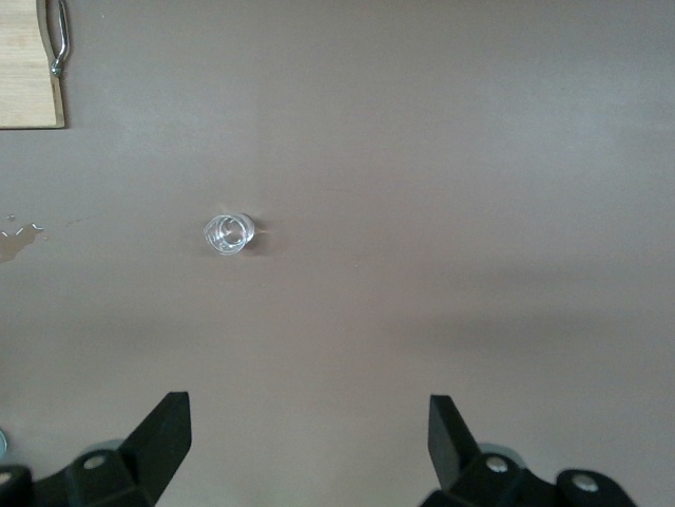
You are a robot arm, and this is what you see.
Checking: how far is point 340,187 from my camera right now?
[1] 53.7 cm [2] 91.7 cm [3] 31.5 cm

1

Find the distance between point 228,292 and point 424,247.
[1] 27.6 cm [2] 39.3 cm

1

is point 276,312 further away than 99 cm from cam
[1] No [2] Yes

1

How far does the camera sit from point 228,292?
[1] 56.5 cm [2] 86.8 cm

1

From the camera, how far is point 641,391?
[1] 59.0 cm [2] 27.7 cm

1

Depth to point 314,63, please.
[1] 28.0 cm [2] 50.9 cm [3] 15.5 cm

2

